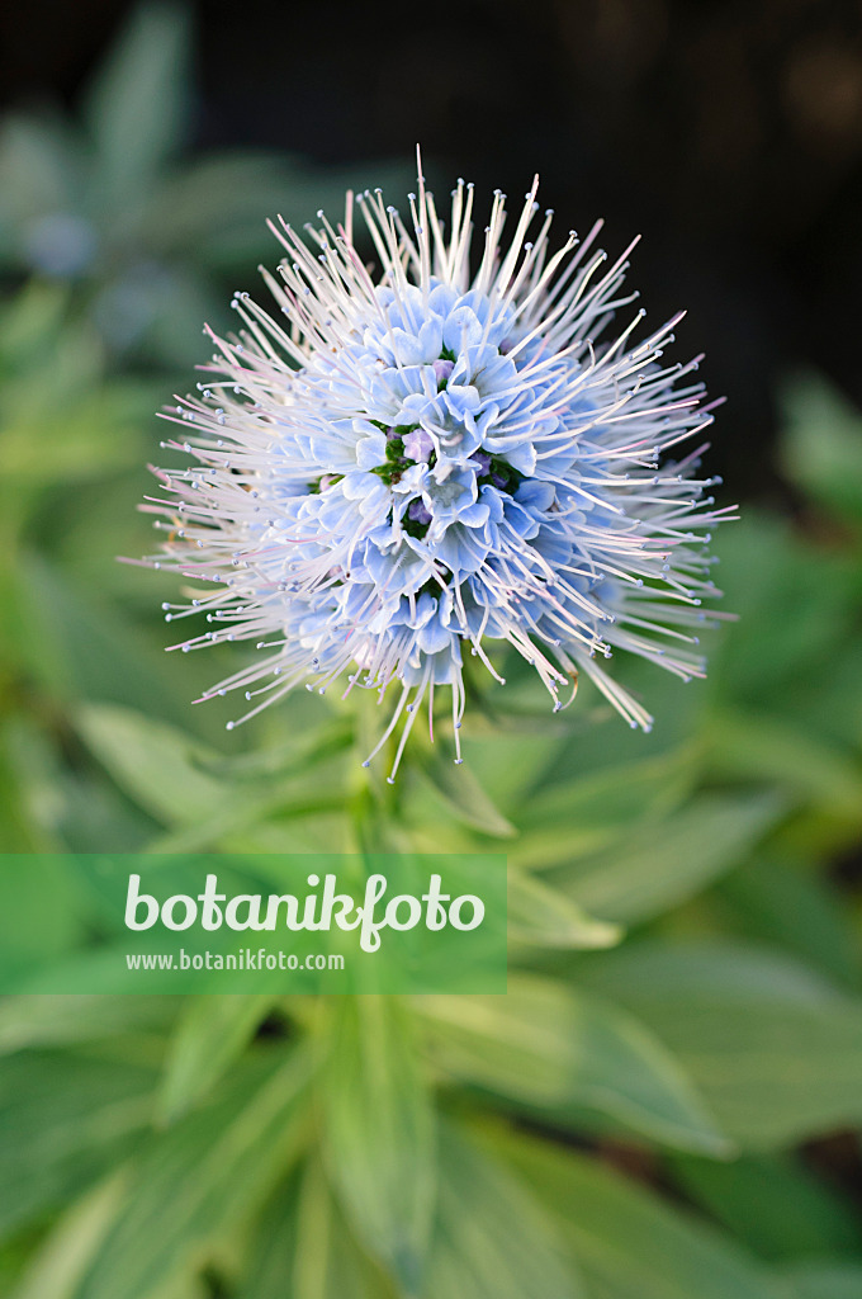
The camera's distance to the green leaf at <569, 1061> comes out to 18.7 centimetres.
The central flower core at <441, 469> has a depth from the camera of 13.6 centimetres.
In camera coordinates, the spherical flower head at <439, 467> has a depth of 13.6 centimetres.
